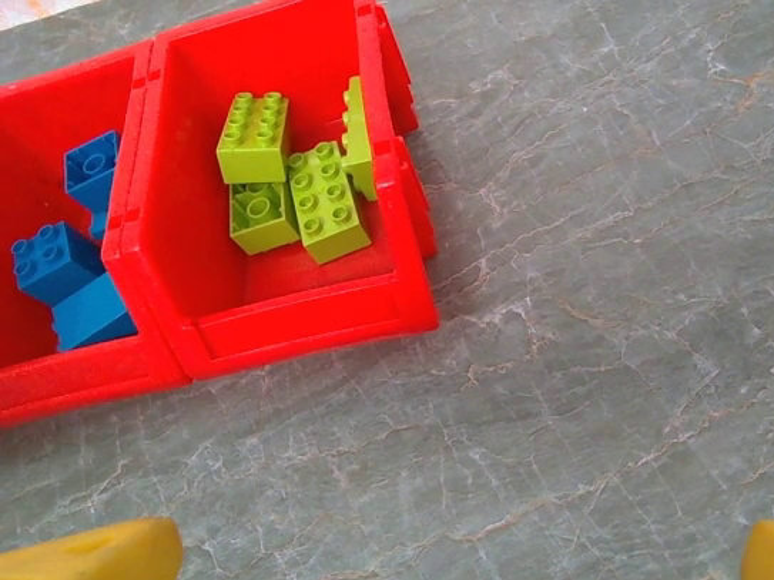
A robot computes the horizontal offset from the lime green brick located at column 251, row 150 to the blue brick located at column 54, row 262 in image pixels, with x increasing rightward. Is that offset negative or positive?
negative
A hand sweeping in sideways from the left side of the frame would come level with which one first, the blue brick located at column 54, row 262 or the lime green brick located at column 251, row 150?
the blue brick
